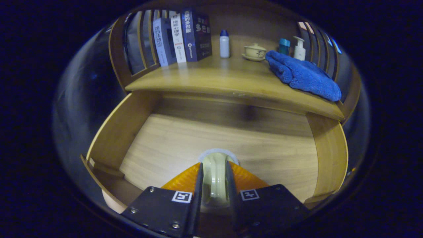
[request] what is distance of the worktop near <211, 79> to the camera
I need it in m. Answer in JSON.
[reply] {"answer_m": 0.171}
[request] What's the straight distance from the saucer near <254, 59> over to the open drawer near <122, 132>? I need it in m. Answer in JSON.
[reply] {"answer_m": 0.458}
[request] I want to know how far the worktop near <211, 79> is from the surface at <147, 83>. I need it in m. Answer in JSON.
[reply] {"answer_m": 0.147}
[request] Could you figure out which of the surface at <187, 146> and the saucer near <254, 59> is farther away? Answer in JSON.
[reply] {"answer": "saucer near <254, 59>"}
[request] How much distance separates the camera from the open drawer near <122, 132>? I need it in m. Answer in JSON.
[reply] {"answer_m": 0.194}
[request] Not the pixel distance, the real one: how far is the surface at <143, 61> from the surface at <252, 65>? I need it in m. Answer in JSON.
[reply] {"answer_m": 0.329}
